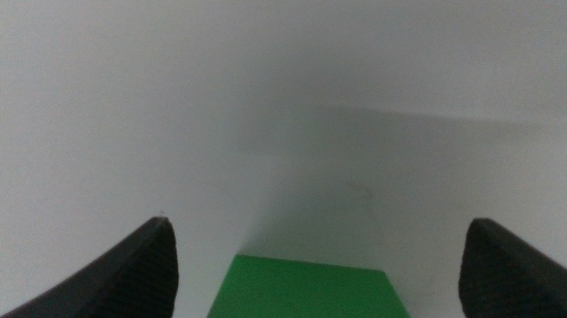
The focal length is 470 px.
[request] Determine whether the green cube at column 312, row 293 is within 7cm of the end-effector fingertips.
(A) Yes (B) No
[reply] A
